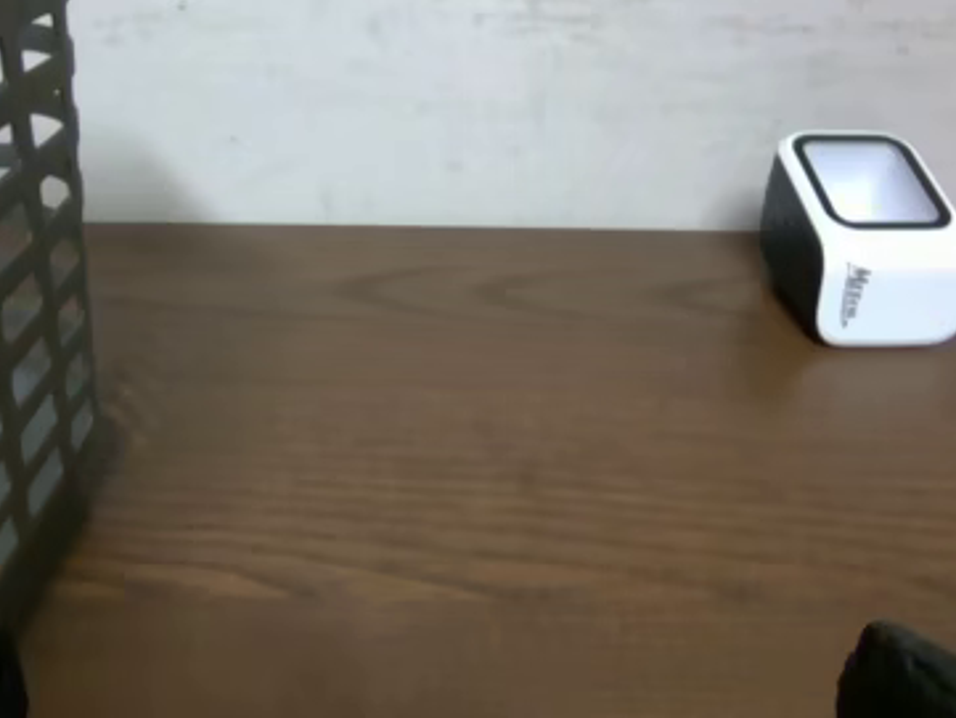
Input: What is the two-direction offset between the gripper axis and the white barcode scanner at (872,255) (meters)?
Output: Right: 0.236 meters, down: 0.077 meters
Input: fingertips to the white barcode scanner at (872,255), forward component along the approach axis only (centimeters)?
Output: 36.6 centimeters
